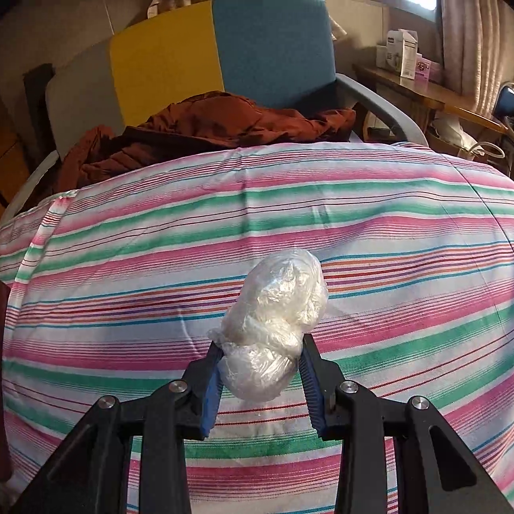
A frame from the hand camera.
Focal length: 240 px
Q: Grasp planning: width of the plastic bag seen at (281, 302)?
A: 3.5 centimeters.
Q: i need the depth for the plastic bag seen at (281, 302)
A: 10.4 centimeters.
